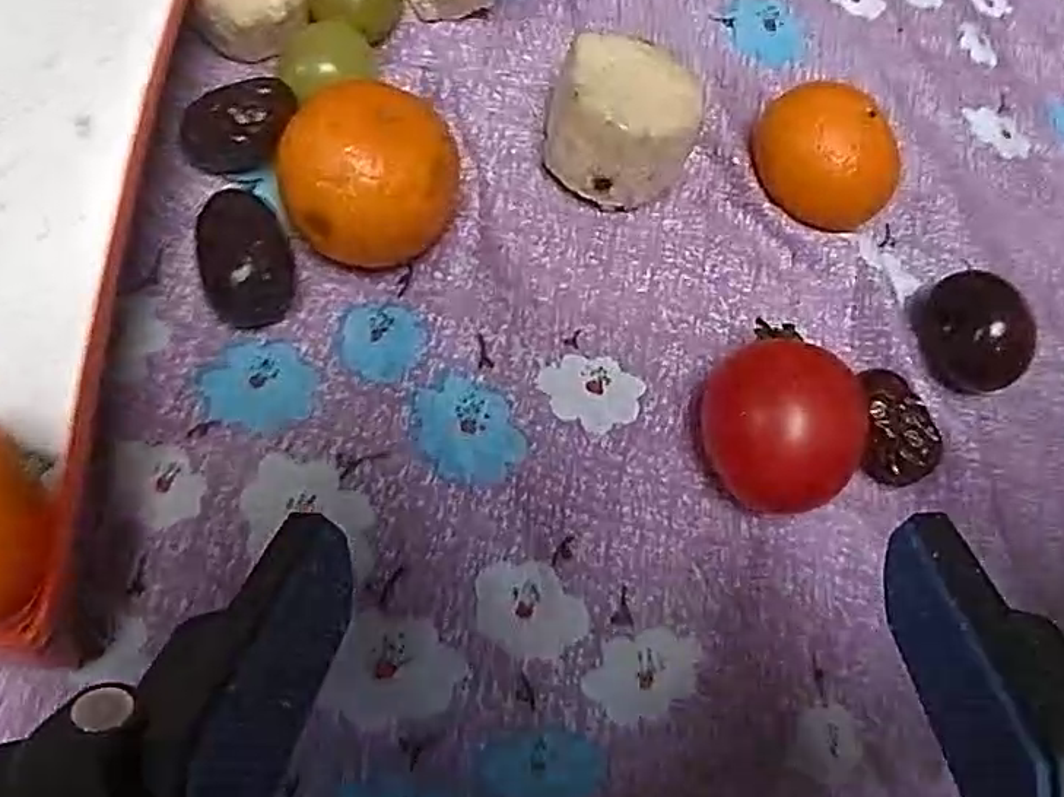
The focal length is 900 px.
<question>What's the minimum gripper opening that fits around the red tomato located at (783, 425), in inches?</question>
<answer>1.3 in</answer>
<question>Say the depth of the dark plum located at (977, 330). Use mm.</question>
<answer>194 mm</answer>
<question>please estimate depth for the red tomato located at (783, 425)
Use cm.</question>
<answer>15.8 cm</answer>
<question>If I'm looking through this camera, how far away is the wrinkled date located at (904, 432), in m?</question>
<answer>0.177 m</answer>
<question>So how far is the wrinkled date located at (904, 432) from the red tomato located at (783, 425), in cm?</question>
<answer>3.5 cm</answer>
